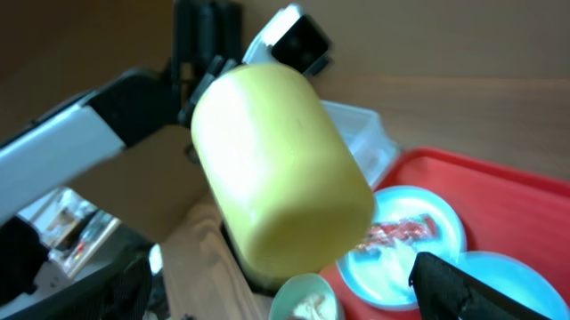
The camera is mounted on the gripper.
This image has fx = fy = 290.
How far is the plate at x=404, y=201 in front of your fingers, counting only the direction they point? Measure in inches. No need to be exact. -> I'd say 13 inches.
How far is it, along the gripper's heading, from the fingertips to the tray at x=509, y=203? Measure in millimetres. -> 242 millimetres from the fingertips.
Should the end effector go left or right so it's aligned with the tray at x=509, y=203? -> My answer: right.
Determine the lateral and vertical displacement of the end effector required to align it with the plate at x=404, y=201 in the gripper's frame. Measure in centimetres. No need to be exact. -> Move the gripper 19 centimetres right and 18 centimetres down.
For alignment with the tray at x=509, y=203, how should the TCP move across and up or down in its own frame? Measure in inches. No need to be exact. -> The in-plane displacement from the gripper axis to the tray at x=509, y=203 amounts to 11 inches right and 5 inches down.
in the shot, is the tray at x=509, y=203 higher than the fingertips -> Yes.
